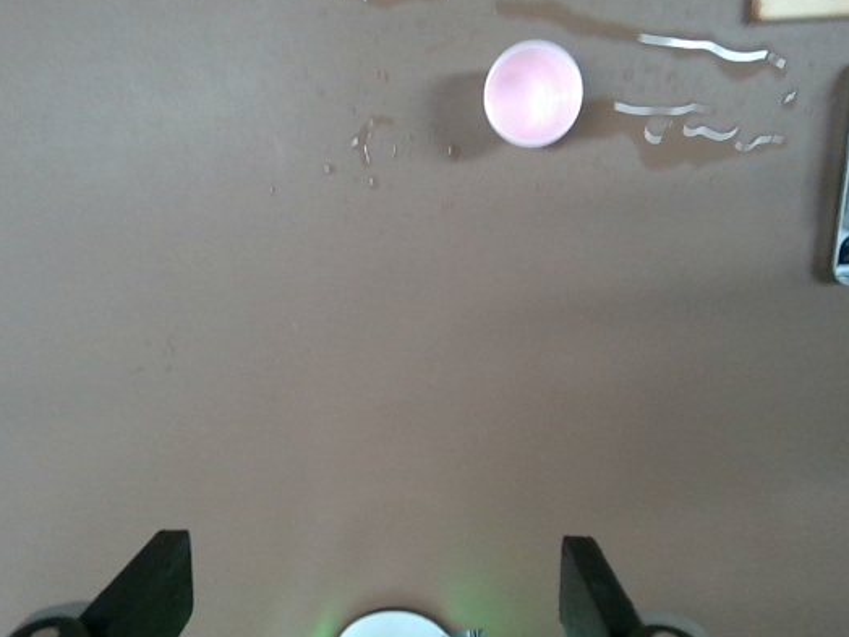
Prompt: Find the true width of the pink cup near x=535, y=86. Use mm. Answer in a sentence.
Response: For the pink cup near x=535, y=86, the width is 80 millimetres.

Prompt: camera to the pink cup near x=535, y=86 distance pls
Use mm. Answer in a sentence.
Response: From the lens, the pink cup near x=535, y=86 is about 521 millimetres away.

